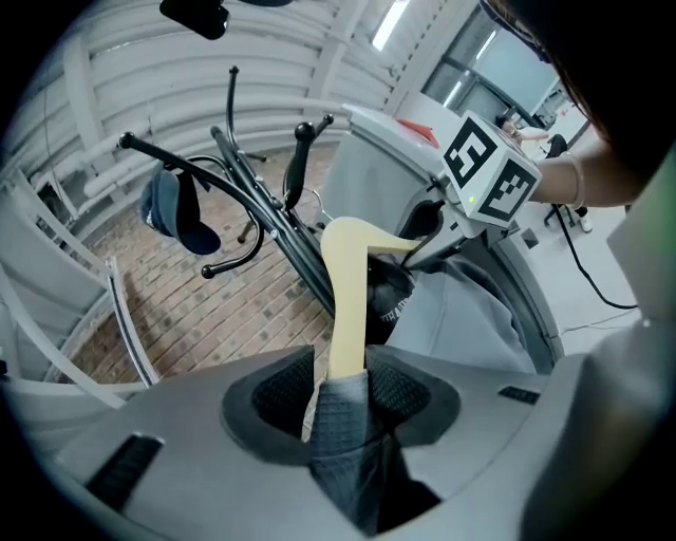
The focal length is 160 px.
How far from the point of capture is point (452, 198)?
0.140m

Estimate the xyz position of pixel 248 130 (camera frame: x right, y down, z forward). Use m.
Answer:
(-0.686, -1.053, 0.886)

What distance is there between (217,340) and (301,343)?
1.091 feet

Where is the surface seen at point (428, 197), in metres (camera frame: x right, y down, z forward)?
(0.118, -0.095, 0.184)

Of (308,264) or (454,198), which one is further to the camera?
(308,264)

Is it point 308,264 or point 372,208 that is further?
point 372,208

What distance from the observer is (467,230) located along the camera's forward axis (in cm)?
13.4

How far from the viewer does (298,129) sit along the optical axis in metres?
0.122

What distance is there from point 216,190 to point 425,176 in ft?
3.651

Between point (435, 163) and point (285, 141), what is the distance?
5.215ft

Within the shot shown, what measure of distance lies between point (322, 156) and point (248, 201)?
159.1cm

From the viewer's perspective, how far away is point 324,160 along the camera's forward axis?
1.382 meters

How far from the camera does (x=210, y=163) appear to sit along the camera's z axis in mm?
884

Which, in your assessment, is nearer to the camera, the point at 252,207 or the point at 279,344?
the point at 252,207

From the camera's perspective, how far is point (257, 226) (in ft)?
0.675

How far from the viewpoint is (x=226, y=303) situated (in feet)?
1.847

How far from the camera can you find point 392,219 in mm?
401

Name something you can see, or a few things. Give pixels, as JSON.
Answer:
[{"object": "dark blue cap", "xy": [174, 211]}, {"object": "grey garment", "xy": [466, 327]}, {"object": "wooden hanger", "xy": [346, 306]}]
